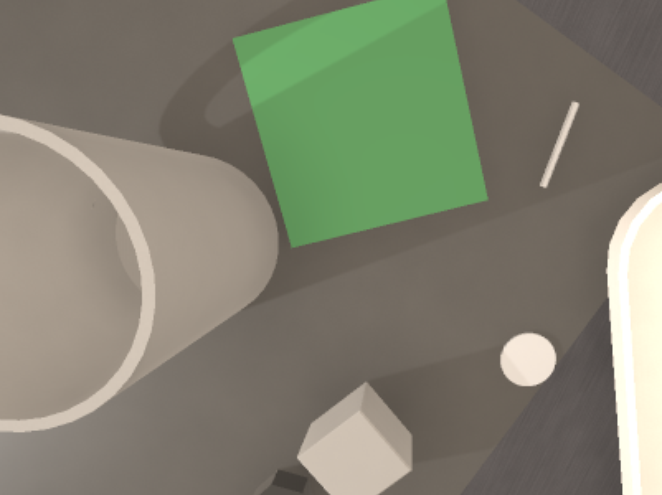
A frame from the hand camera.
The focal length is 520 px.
### Estimate the camera's range to the coin seen at (527,358). [m]
0.221 metres.

### Quick one: depth of the tile seen at (364,116) in m?
0.222 metres.

### Depth estimate for the spot at (345,215), please. [m]
0.227 metres.

### Between the cube seen at (357,449) and the tile seen at (364,116), what's the distance in m?
0.138 metres.

### Q: distance between the mug seen at (52,264) and the coin seen at (527,358) in m?
0.193 metres.

### How far is the spot at (413,75) located from the spot at (66,317) in m?
0.159 metres.

### Let me know the depth of the mug seen at (52,264). [m]
0.200 metres.

